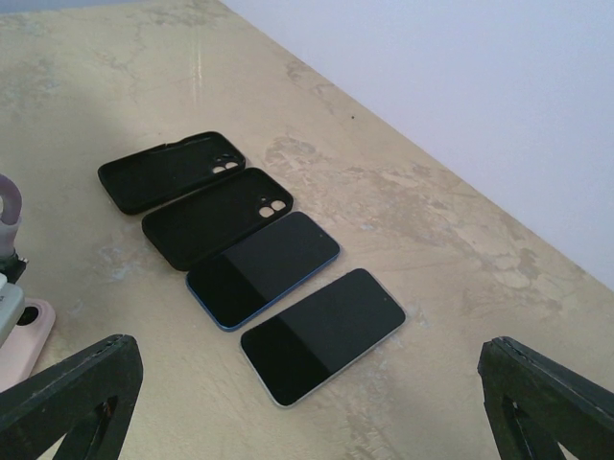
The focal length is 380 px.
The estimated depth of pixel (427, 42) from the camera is 480 mm.
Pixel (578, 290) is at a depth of 428 mm.
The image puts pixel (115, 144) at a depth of 439 mm.
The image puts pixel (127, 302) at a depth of 320 mm.
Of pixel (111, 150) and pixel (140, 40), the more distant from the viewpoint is pixel (140, 40).
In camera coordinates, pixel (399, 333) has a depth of 350 mm.
